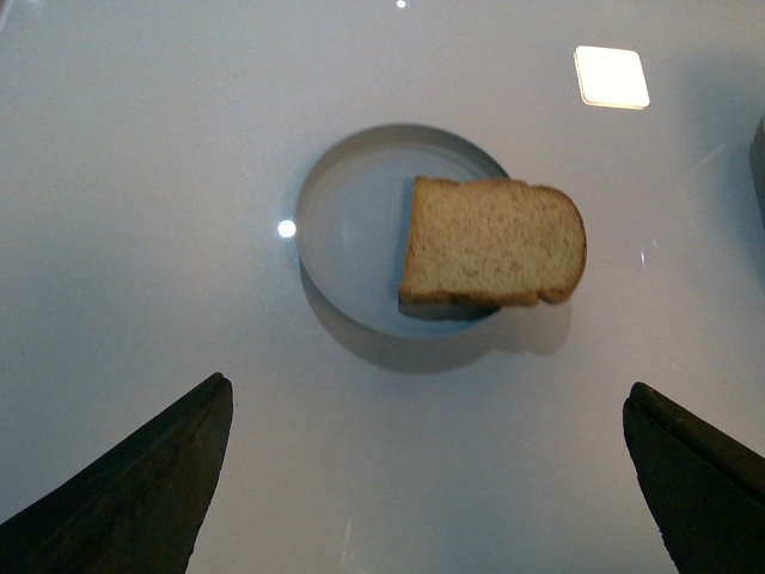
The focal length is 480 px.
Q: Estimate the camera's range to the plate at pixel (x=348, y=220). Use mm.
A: That's 401 millimeters.
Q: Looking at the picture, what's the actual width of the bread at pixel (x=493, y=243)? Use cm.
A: Just about 13.9 centimeters.
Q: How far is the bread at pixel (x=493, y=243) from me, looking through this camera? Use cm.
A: 37.4 centimeters, roughly.
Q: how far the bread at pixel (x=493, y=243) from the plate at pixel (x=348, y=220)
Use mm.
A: The distance is about 120 millimeters.
